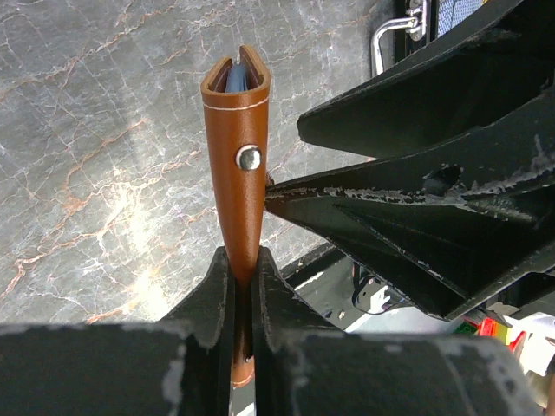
Tell me the distance from the camera to the surface at (x=504, y=206). (in millimetres) Reply in plain English.
Answer:
The camera is 87 mm from the surface at (x=504, y=206).
Depth of the brown leather card holder from the viewer? (in millimetres) Reply in plain English. If it isn't there, say 'None'.
Answer:
It's about 90 mm away.
What's the distance to the surface at (x=512, y=269) from the camera position? (in millimetres) Reply in plain English.
Answer:
95 mm from the camera.
